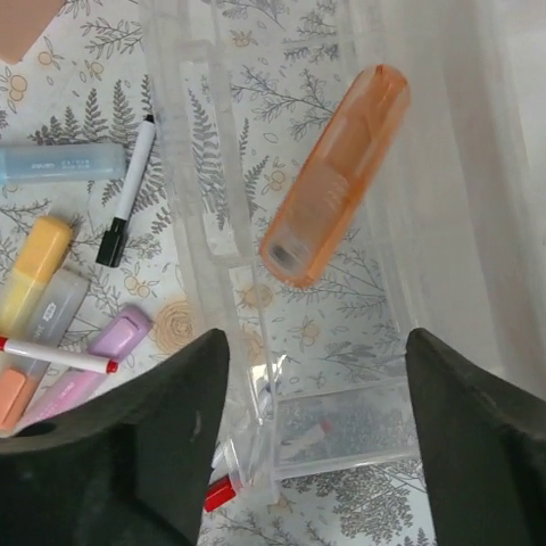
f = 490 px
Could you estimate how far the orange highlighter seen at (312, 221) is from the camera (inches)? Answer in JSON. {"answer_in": 7}
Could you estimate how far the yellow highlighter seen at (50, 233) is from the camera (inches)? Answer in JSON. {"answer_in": 12}
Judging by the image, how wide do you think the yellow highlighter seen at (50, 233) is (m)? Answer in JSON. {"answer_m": 0.02}
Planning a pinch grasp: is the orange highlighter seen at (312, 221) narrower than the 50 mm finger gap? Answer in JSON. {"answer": true}
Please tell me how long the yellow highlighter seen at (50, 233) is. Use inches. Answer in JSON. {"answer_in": 3}
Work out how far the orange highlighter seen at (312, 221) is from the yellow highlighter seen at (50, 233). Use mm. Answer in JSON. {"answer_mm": 219}
